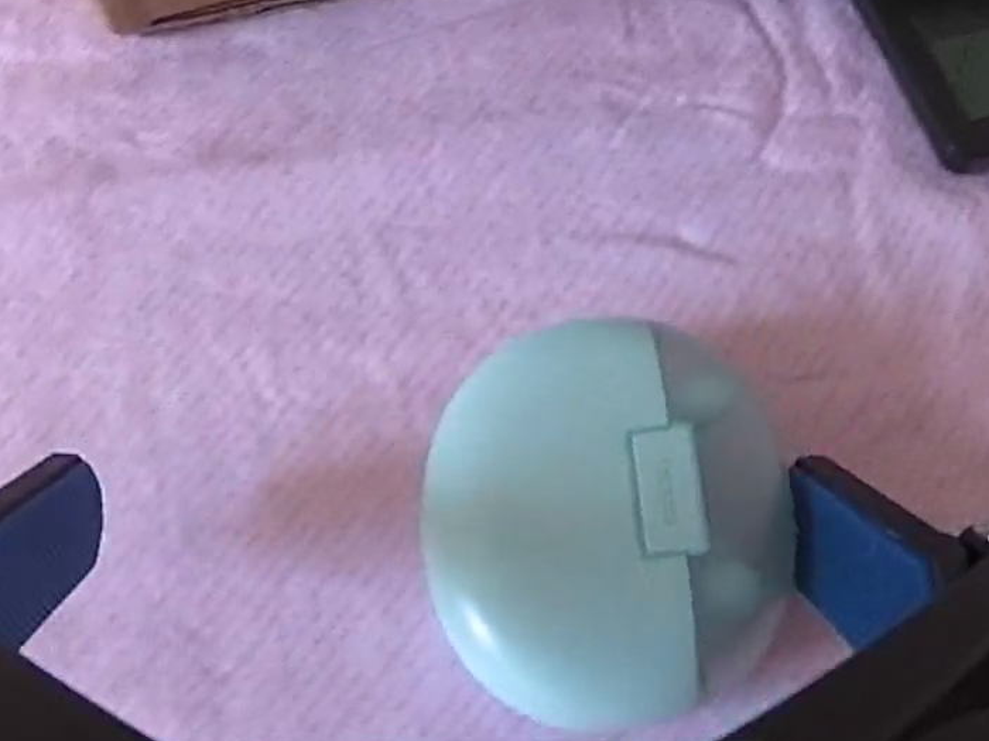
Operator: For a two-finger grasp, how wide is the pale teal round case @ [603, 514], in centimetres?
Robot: Something like 4.8 cm.
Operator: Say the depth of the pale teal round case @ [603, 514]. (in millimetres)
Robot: Roughly 125 mm.
